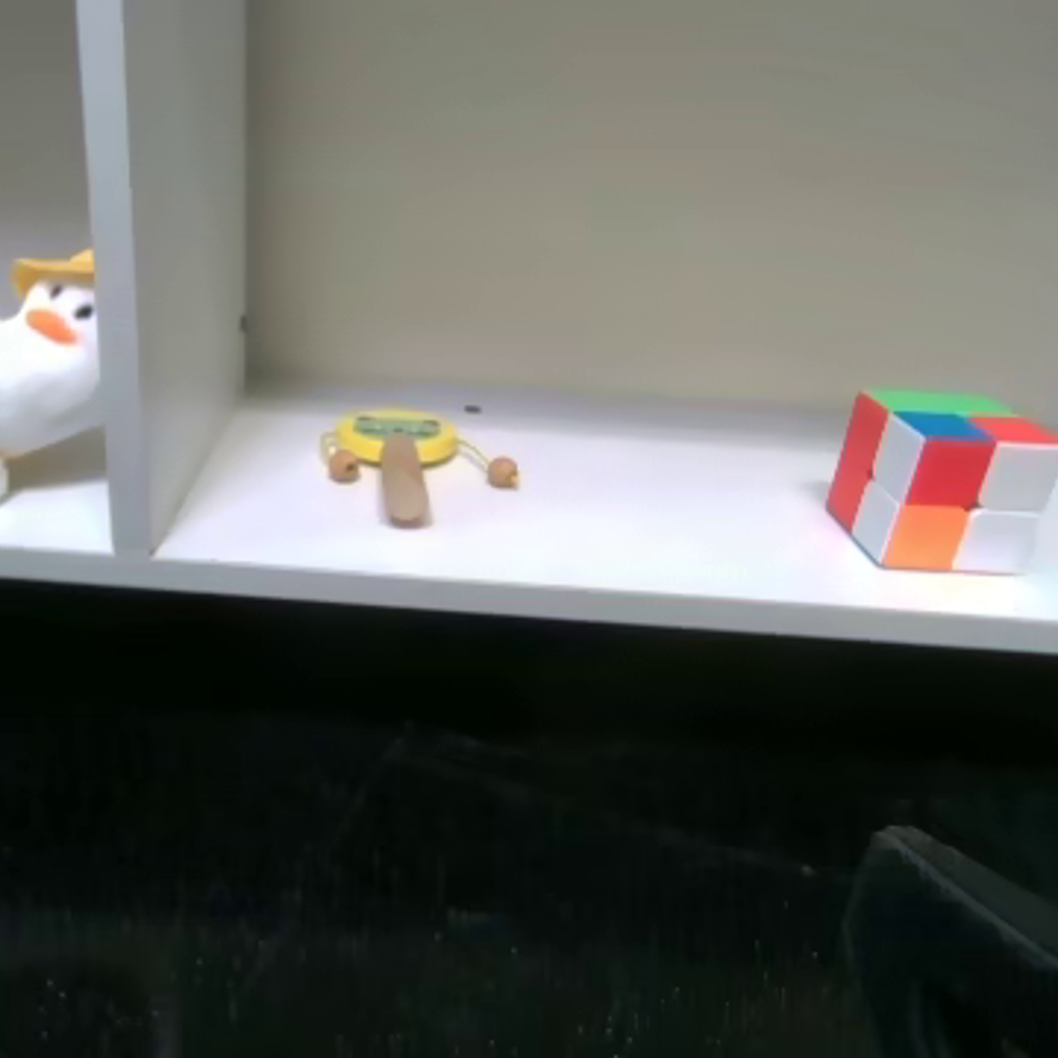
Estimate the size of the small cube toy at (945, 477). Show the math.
Physical size ≈ 6.4 cm
Edges: (919, 569), (968, 397)
Size in the image = √((968 − 919)² + (569 − 397)²) = 179 px
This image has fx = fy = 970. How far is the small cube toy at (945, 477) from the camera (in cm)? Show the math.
Distance from the camera = focal length × physical size ÷ size in the image = 970 × 6.4 ÷ 179 = 34.7 cm
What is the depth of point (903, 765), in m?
0.38
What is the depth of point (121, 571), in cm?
31.8
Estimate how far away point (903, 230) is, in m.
0.43
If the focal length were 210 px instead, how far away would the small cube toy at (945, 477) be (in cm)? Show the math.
Distance from the camera = focal length × physical size ÷ size in the image = 210 × 6.4 ÷ 179 = 7.5 cm
